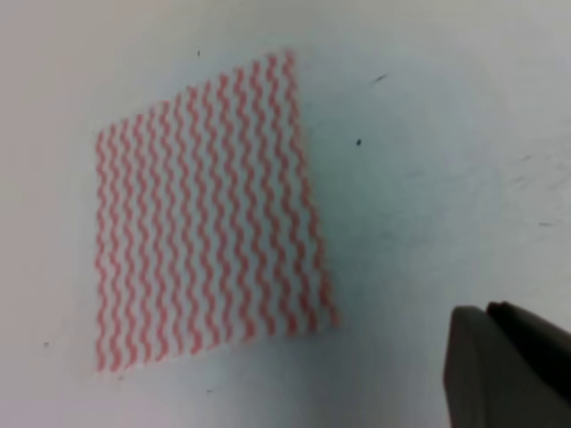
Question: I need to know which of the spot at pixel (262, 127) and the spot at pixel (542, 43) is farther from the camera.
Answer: the spot at pixel (262, 127)

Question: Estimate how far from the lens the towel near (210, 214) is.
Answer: 0.381 m

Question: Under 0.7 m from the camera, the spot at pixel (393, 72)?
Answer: yes

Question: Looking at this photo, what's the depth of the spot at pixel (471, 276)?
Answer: 0.293 m

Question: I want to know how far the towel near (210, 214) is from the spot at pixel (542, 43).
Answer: 0.230 m

